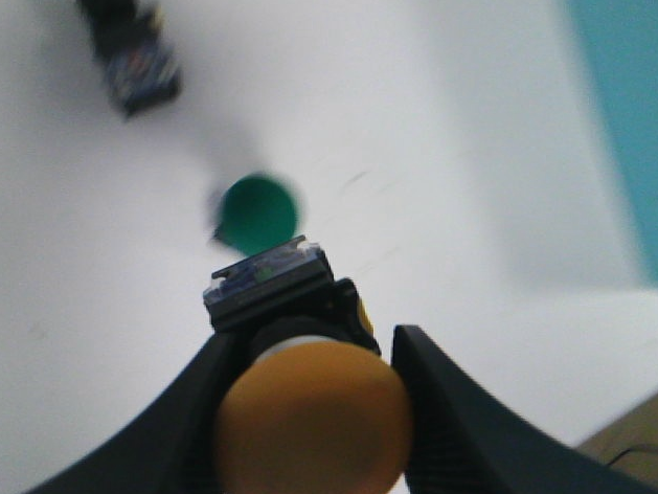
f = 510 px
- Is the point at (516, 143) in front of the point at (115, 407), as seen from the camera?
- no
- Identify the one closer to the camera: the point at (6, 432) or the point at (289, 350).
- the point at (289, 350)
- How far is the point at (532, 382) from me, looking through this camera in cm?
- 36.4cm
- Need depth of the point at (296, 423) from the camera. (in cm)
- 8.6cm
- From the point at (532, 382), how far is the point at (296, 423) in cm?
- 32.1cm
- For this image, is the point at (287, 142) less than 40cm away from the camera?
- yes
